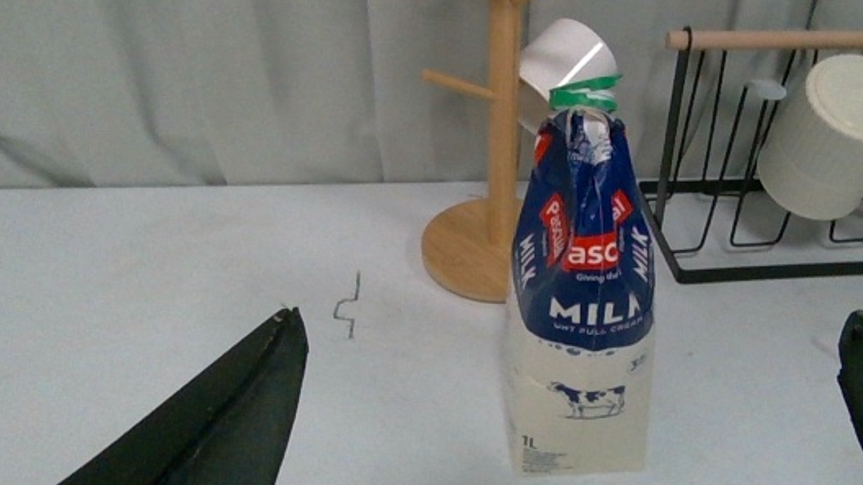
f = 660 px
[request] Give the sideways, vertical and forward/back distances from the fingertips to the milk near [579, 315]. Measure in cm.
[reply] right by 2.4cm; down by 12.0cm; forward by 13.4cm
